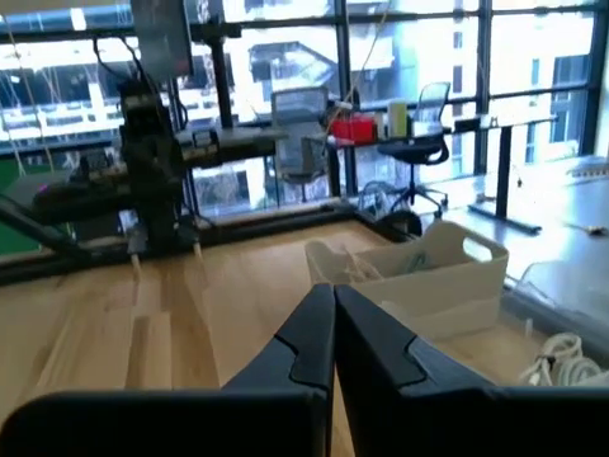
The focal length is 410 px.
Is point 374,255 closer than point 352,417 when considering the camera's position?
No

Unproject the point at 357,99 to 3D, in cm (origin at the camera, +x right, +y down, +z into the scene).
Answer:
(48.0, -117.7, 376.4)

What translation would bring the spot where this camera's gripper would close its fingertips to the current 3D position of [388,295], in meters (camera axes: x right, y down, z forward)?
(0.070, 0.044, 0.278)

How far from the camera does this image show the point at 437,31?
3872 mm

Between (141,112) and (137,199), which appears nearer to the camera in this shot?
(141,112)

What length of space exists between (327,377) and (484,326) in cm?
42.4

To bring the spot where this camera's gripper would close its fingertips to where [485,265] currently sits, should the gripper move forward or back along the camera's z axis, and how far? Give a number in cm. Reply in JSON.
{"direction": "forward", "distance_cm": 29.5}

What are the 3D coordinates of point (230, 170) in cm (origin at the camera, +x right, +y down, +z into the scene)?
(-61.3, -47.5, 338.3)

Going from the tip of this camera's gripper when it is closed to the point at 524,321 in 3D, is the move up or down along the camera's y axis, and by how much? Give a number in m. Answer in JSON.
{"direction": "down", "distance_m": 0.075}

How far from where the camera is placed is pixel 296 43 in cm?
349.3

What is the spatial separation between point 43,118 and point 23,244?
120.9 cm

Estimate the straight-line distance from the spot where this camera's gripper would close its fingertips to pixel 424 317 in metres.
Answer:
0.33

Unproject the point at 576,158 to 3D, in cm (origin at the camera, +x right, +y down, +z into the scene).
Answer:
(311.8, -80.7, 471.4)

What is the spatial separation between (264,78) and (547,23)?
3.15m

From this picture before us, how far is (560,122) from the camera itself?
183.67 inches

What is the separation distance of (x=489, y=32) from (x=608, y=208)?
2062 millimetres

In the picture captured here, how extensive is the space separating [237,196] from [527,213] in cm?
234.3

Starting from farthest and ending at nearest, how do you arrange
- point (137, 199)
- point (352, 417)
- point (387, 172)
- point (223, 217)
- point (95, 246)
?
point (387, 172), point (223, 217), point (95, 246), point (137, 199), point (352, 417)

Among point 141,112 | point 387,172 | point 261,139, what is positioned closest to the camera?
point 141,112

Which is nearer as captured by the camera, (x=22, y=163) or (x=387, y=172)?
(x=22, y=163)

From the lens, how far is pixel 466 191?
3.94m

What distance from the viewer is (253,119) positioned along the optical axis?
353.7 centimetres

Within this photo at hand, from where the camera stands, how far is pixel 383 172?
3.71m

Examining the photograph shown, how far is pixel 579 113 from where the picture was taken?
4.73m

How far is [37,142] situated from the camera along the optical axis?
3.13 meters

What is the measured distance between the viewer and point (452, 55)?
3988mm

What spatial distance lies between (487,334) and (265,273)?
1.053 feet
